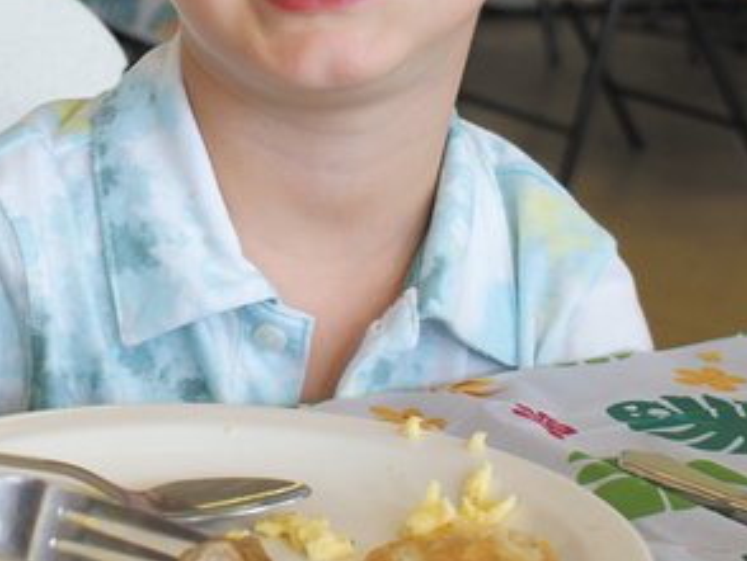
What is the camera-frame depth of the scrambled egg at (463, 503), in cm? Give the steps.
Edges: (407, 515), (517, 502)
True size across the view ≈ 3.4 cm
Size in the image = √((517 - 407)² + (515 - 502)²) = 111 px
Focal length ≈ 2070 px
Distance = focal length · true size / size in the image = 2070 · 3.4 / 111 = 63.4 cm
